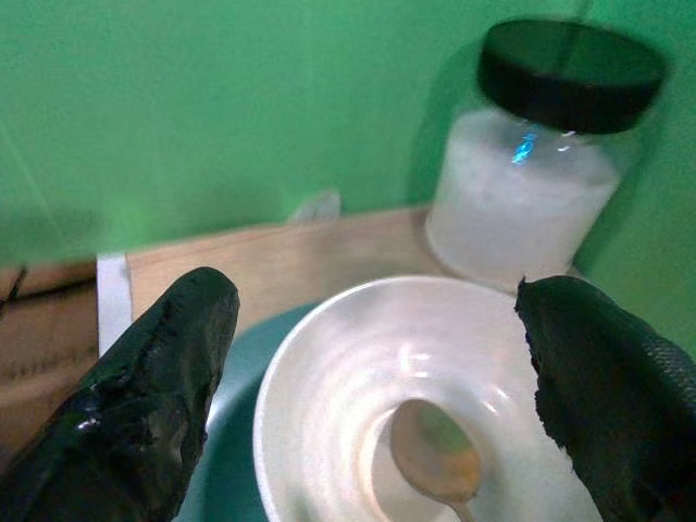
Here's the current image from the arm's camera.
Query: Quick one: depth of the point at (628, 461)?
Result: About 6.6 centimeters.
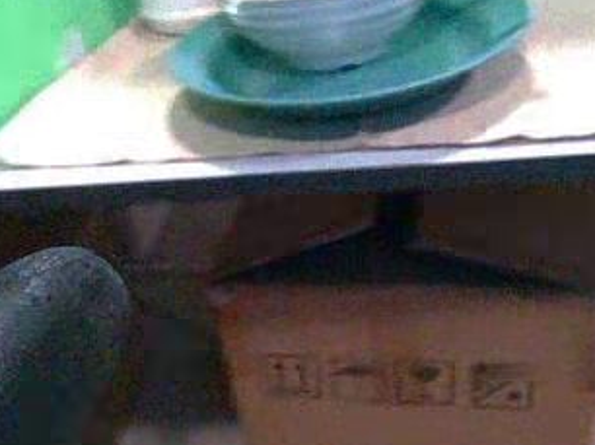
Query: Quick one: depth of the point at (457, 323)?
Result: About 64.8 centimeters.
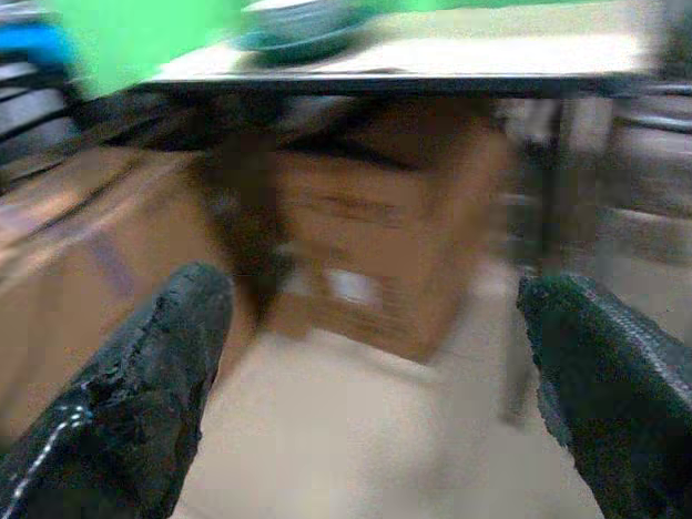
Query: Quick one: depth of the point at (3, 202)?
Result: About 83.4 centimeters.
